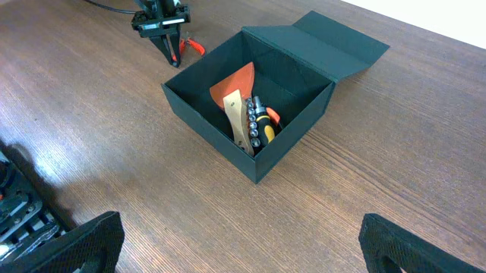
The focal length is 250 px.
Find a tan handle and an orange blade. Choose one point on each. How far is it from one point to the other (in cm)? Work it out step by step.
Tan handle: pixel (235, 106), depth ≈ 40.7 cm
Orange blade: pixel (240, 80), depth ≈ 43.4 cm
Offset across the image ≈ 5.1 cm
Depth offset = 43.4 - 40.7 = 2.7 cm
Distance = √(offset across the image² + depth offset²) = √(5.1² + 2.7²) = 5.8 cm
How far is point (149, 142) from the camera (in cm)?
42.5
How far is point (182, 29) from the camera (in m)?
0.58
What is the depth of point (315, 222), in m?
0.34
